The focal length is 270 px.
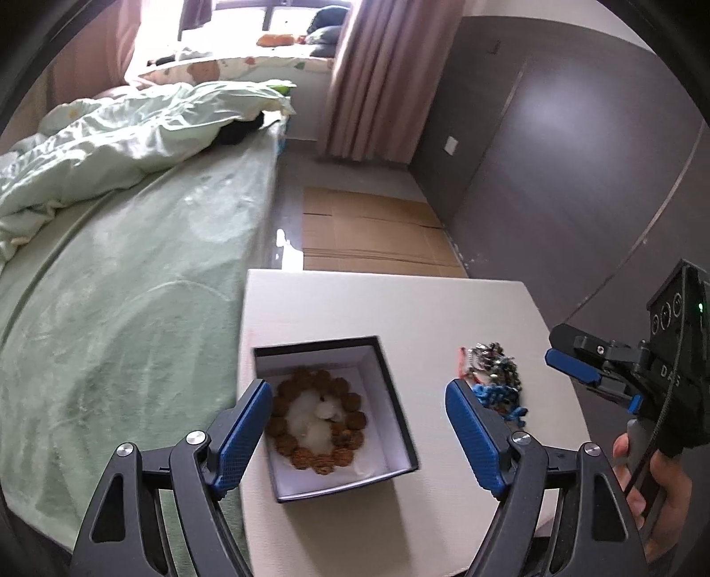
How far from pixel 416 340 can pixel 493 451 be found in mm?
234

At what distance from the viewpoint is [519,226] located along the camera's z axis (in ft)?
2.577

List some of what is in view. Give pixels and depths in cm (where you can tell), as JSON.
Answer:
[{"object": "white table", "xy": [377, 306], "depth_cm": 31.7}, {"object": "green sheet", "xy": [133, 289], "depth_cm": 24.7}, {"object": "black box", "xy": [400, 426], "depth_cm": 18.7}, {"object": "brown bead bracelet", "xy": [351, 420]}]

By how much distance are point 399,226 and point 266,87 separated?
0.820 meters

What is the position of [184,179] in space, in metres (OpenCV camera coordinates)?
(-0.325, -0.243, 0.398)

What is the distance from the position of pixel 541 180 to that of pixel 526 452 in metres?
0.926

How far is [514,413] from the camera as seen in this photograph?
24.6 centimetres

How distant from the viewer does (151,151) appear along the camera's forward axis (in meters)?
0.363

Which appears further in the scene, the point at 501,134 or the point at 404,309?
the point at 501,134

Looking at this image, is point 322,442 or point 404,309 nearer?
point 322,442

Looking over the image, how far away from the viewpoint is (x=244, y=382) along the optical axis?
22.8cm

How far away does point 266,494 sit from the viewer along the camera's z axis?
17.3 cm

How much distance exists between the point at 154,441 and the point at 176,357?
8.6 cm

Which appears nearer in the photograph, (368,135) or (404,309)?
(404,309)

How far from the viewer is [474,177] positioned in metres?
1.001

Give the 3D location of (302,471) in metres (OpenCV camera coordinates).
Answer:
(-0.043, 0.131, 0.189)

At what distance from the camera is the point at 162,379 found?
0.668 feet

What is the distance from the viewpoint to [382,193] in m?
1.346
